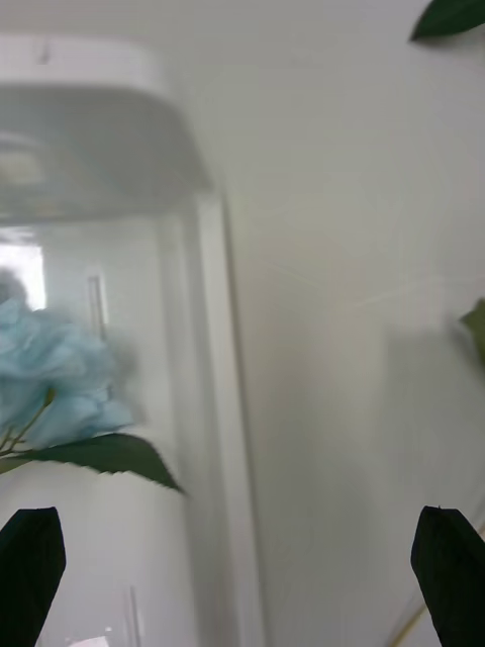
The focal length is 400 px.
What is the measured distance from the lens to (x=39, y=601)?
93 millimetres

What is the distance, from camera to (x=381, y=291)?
27.0 centimetres

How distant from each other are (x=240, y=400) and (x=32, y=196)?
0.160 m

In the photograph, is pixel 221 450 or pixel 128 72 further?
pixel 221 450

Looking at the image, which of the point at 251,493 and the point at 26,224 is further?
the point at 251,493

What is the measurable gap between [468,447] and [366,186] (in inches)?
7.89

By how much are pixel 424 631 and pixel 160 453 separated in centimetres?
23.2

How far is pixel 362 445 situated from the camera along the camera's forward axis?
0.267m

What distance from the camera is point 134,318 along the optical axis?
8.90 inches

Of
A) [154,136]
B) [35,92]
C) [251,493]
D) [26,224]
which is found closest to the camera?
[35,92]

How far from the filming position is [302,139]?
0.258m

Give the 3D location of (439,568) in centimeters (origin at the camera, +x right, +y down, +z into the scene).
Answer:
(4.7, 5.8, 9.2)

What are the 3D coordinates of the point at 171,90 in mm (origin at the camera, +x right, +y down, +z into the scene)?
(-42, -143, 240)

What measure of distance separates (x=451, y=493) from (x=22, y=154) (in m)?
0.328

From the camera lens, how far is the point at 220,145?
247 millimetres

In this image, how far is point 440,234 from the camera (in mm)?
280

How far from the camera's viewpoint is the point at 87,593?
0.223 meters

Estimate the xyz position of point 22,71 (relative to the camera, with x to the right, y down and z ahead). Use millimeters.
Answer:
(-65, -75, 116)

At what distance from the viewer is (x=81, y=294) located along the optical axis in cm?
21.8

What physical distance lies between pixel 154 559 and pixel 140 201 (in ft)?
0.667

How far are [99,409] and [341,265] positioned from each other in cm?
17.4

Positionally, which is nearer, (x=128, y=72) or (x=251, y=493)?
(x=128, y=72)

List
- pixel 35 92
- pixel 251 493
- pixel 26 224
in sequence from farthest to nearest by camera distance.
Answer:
1. pixel 251 493
2. pixel 26 224
3. pixel 35 92
